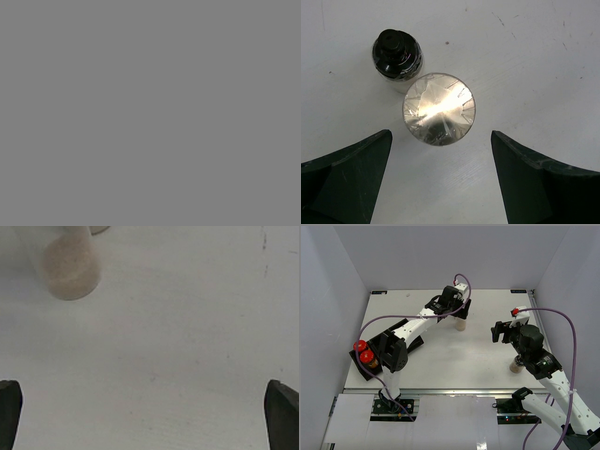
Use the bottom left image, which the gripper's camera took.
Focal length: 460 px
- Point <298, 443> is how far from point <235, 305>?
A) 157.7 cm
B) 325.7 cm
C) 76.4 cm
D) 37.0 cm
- D
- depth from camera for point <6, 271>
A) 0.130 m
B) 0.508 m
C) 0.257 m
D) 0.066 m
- B
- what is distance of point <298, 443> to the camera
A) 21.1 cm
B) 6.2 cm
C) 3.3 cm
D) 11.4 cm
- D
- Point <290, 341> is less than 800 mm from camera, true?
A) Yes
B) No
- A
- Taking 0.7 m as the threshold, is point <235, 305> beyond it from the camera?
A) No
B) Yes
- A
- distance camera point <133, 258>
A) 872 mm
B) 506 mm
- B
